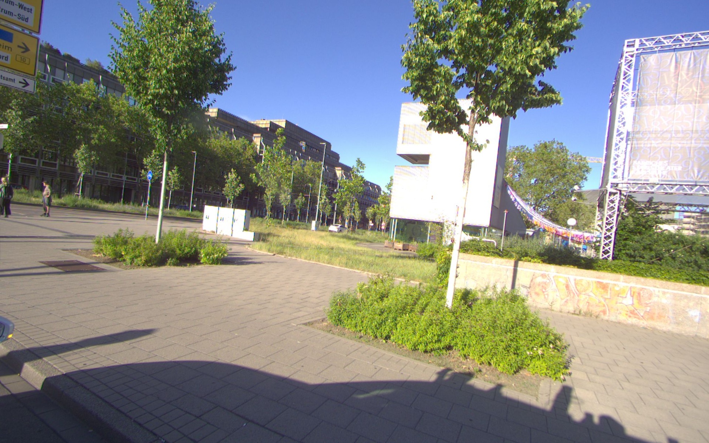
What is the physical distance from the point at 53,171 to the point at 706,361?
238 ft

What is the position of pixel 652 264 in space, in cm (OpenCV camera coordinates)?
(1047, 111, 1287)

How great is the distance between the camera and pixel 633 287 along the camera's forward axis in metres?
7.26

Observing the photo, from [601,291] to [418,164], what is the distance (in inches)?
1296

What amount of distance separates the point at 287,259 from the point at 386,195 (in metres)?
36.3

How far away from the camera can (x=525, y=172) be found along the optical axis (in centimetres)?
6914

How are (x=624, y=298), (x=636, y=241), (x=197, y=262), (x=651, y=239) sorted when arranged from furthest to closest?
(x=636, y=241) > (x=651, y=239) > (x=197, y=262) > (x=624, y=298)

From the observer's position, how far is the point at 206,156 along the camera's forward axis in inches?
2876

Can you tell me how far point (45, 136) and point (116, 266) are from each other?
5301cm

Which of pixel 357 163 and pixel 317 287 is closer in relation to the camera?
pixel 317 287

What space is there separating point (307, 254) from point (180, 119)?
17.1ft

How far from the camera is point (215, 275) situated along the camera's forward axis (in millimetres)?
7413

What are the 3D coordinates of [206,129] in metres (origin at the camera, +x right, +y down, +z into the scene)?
(-3.85, -2.53, 9.38)

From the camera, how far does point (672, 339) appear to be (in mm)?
6387

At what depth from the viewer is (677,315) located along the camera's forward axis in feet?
22.7

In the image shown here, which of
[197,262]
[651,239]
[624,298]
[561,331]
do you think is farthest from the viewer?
[651,239]

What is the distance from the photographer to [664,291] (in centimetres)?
702

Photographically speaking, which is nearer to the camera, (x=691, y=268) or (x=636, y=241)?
(x=691, y=268)

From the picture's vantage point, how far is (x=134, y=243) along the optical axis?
7.80m

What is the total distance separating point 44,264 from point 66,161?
68.3 m

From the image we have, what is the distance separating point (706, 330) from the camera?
21.9 ft

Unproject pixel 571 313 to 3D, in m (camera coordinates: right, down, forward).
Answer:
(4.58, 1.68, 7.72)

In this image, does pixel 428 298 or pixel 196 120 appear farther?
pixel 196 120
